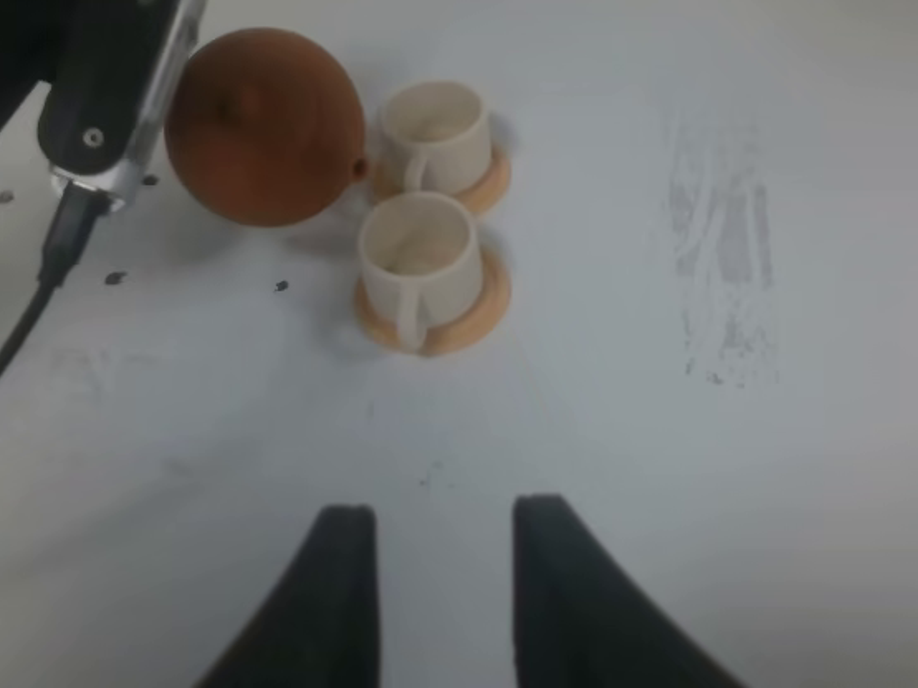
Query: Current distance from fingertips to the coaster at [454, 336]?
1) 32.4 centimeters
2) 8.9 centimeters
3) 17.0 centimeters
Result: 1
